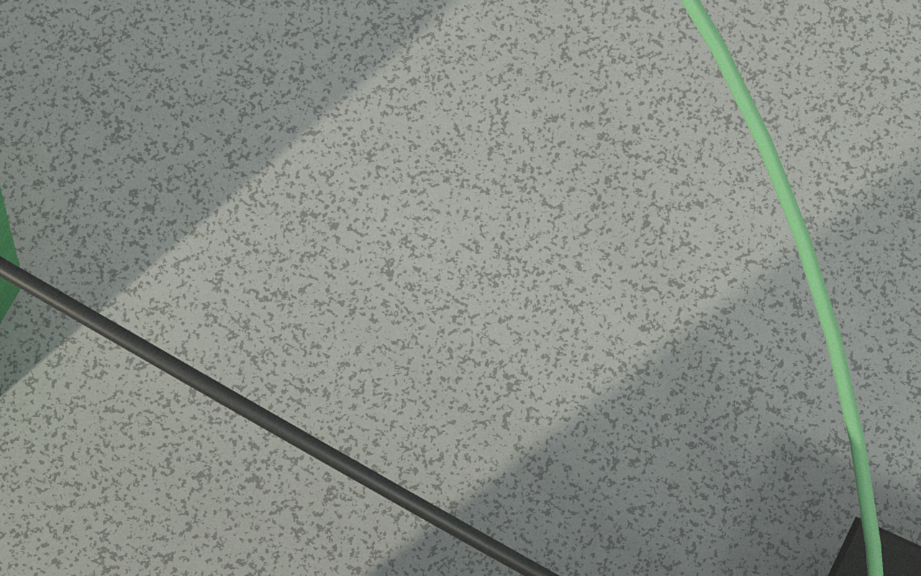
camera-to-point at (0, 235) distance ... 1015 millimetres
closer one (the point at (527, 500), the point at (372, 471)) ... The point at (372, 471)
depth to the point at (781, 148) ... 1082 millimetres
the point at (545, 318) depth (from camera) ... 1058 millimetres
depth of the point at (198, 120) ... 1082 millimetres
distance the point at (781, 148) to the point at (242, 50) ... 169 millimetres
